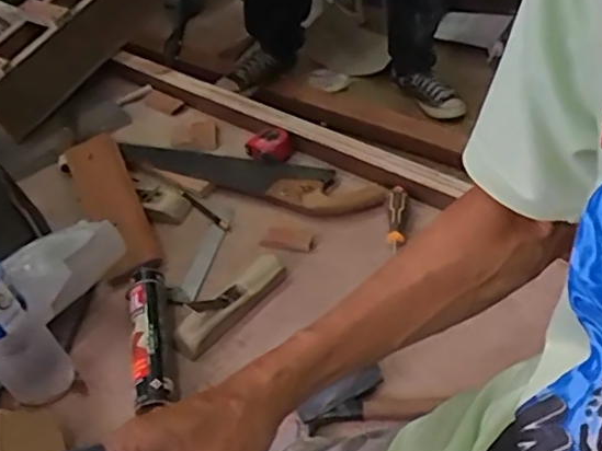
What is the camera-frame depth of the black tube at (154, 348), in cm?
85.5
